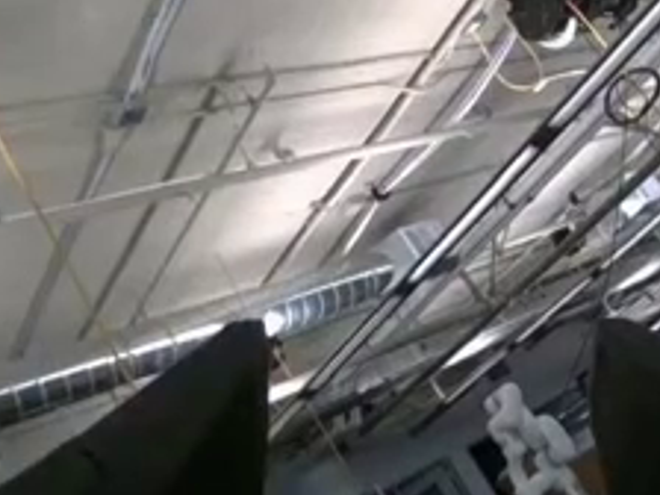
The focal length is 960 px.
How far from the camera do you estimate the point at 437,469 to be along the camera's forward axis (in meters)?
4.871

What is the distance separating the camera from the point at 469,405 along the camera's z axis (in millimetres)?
5150

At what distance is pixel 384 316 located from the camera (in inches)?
192.73

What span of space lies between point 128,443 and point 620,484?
0.050m

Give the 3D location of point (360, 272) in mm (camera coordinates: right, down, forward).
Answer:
(164, 124, 4986)

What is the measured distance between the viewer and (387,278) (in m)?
5.045

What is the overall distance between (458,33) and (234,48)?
0.928m

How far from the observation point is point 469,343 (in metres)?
5.117

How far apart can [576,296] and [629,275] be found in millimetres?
303

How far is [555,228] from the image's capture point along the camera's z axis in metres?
4.962

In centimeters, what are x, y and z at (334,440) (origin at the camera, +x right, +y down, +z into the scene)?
(2.7, 102.5, 517.1)

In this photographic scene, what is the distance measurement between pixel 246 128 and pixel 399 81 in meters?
0.622

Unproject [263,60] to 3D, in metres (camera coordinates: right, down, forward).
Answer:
(-0.211, -0.605, 3.048)

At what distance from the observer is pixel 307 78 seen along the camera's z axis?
323.9 cm

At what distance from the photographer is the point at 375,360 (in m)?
5.194

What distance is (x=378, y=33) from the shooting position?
3195 mm
